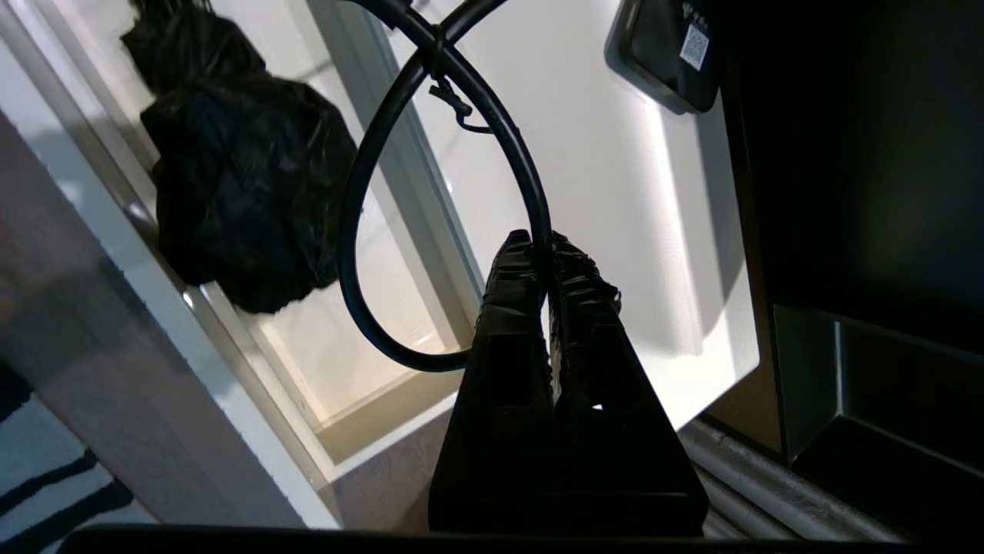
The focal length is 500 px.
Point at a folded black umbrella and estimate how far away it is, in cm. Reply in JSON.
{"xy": [237, 185], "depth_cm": 32.6}
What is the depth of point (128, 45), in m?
0.332
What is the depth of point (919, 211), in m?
0.436
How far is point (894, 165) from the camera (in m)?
0.436
